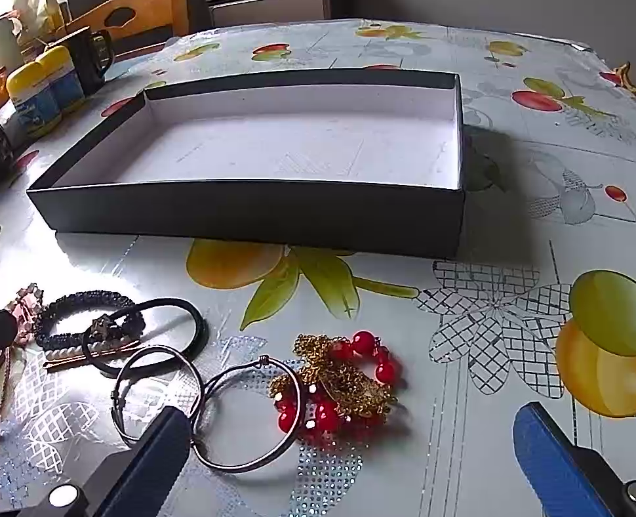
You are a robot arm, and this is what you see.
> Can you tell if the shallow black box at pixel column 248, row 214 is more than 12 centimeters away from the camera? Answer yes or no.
Yes.
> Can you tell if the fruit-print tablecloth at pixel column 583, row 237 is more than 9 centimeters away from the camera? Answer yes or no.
Yes.
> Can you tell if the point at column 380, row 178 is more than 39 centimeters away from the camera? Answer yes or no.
No.
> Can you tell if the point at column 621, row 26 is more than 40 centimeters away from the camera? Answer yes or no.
Yes.
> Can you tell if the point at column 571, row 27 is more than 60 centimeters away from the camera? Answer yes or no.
Yes.
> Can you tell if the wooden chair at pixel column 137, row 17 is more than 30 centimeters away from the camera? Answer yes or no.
Yes.
